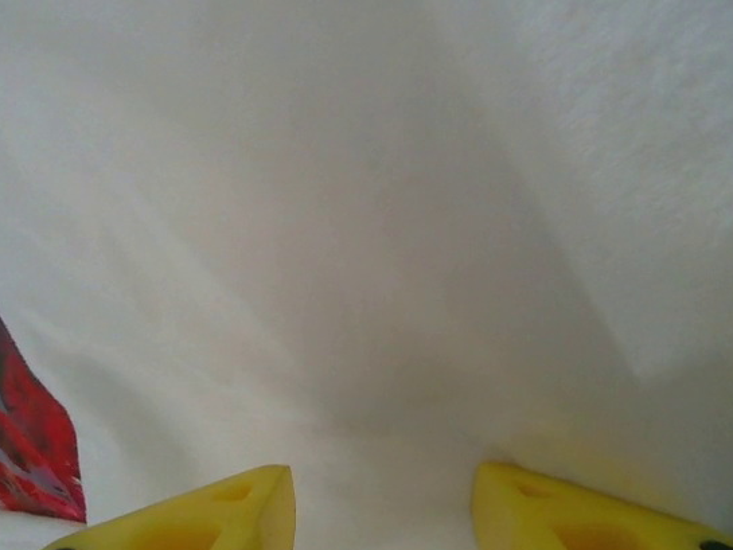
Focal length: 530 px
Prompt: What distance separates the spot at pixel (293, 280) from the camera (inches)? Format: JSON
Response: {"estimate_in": 3.9}

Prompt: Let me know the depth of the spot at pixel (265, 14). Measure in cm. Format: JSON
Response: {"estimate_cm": 8.2}

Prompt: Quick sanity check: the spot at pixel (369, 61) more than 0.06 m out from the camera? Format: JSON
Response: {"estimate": true}

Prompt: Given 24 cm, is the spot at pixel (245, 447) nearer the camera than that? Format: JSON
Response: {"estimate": true}

